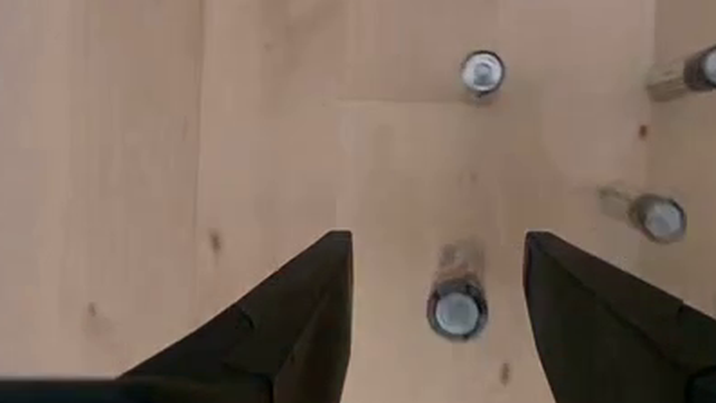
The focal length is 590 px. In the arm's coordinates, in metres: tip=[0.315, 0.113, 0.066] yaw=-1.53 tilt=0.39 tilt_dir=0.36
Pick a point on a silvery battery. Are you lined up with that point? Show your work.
Silvery battery: at (713, 69)
Where the gripper would land: (463, 220)
Gap right in the picture ≈ 0.058 m
Gap up in the picture ≈ 0.039 m
Picture right, in the arm's axes = (cos(yaw), sin(yaw)) = (cos(-1.53), sin(-1.53)) = (0.041, -0.999)
Picture up, in the arm's axes = (-sin(yaw), cos(yaw)) = (0.999, 0.041)
Move = gap right * picture right + gap up * picture up = 0.058 * (0.041, -0.999) + 0.039 * (0.999, 0.041) = (0.041, -0.056) m
Target = tip + move = (0.315, 0.113) + (0.041, -0.056) = (0.356, 0.057) m
Distance to move = sqrt(0.041^2 + (-0.056)^2) = 0.069 m
Lined up (within 0.02 m)? 0.069 >= 0.02, so no
